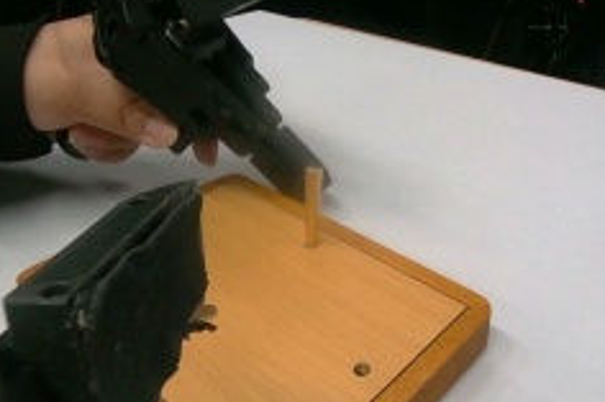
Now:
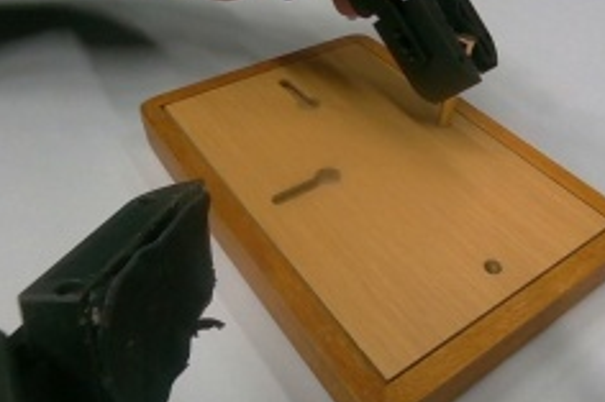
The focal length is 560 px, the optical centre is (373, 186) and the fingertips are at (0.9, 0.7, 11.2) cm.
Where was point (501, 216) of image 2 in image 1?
[366, 320]
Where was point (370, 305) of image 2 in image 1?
out of view
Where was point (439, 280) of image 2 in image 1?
[313, 392]
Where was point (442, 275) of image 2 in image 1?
[315, 387]
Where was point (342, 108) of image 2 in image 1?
[218, 245]
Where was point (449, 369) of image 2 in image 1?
out of view
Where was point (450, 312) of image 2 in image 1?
out of view
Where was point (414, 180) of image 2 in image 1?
[285, 301]
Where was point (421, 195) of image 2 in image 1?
[293, 315]
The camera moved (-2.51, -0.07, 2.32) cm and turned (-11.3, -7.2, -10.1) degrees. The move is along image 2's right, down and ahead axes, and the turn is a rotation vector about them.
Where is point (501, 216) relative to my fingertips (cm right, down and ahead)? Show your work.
Match in image 1: (366, 320)
Lens distortion: small
With the camera's turn undone = (366, 320) rotated by (11.3, 7.2, 10.1) degrees = (422, 211)
Disparity in x = 422 - 501 = -79 px
Pixels from centre = 422 - 373 = 49 px
Depth = (focal length * move right - pixels from centre * move ahead) / disparity = (560 * (-2.51) - 49 * 2.32) / (-79) = (-1405.6 - 113.68) / (-79) = -1519.28 / (-79) = 19.2 cm
Right of the camera = (x - centre x) * depth / focal length = (501 - 373) * 19.2 / 560 = 4.4 cm
Down from the camera = (y - centre y) * depth / focal length = (216 - 186) * 19.2 / 560 = 1.0 cm
Offset = (right, down, depth) - fingertips = (4.4, 1.0, 19.2) - (0.9, 0.7, 11.2) = (3.5, 0.3, 8.0) cm
Between the fingers? no
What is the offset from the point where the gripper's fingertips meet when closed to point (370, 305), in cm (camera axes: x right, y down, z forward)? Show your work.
Match in image 1: out of view, so can't triangulate
Depth by eye ≈ 16.4 cm
Right of the camera = (x - centre x) * depth / focal length = (370 - 373) * 16.4 / 560 = -0.1 cm
Down from the camera = (y - centre y) * depth / focal length = (305 - 186) * 16.4 / 560 = 3.5 cm
Offset = (right, down, depth) - fingertips = (-0.1, 3.5, 16.4) - (0.9, 0.7, 11.2) = (-1.0, 2.8, 5.2) cm
Between the fingers? no
